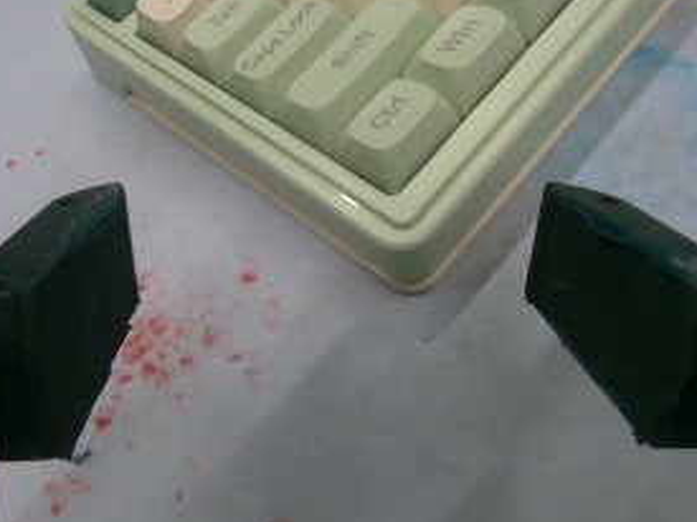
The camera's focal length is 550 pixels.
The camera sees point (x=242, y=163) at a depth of 13.9 centimetres.
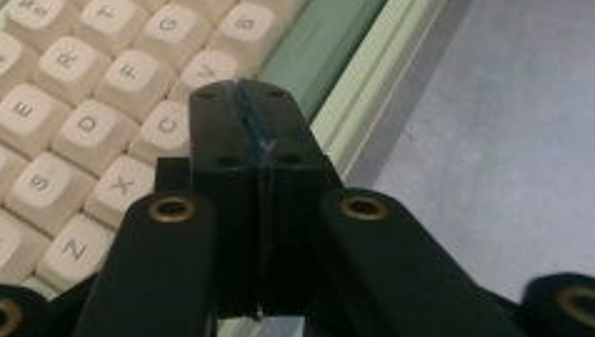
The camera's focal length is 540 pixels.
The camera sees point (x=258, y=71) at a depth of 14.9 centimetres.
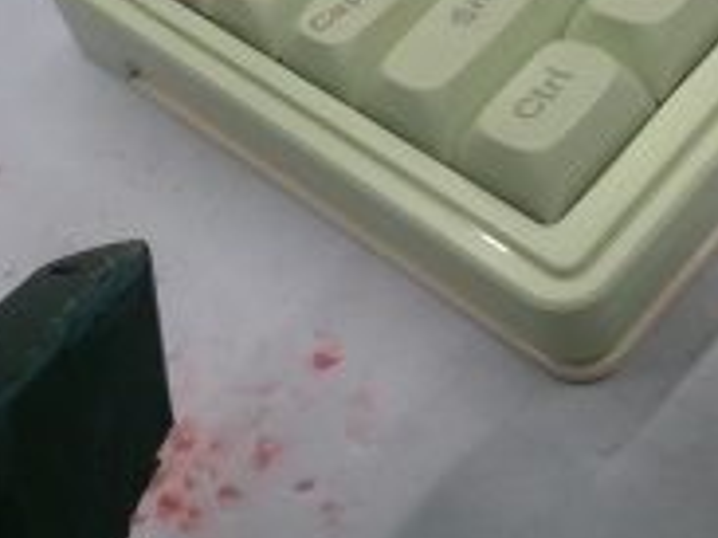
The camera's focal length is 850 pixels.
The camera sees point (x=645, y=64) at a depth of 11.2 centimetres.
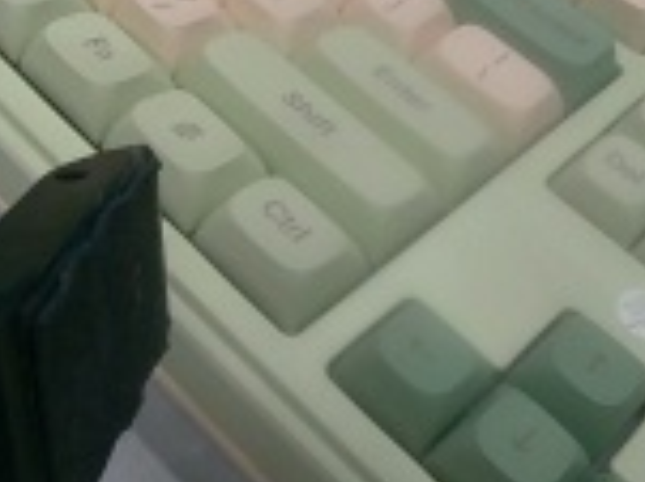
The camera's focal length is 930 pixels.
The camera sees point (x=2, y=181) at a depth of 16.3 centimetres.
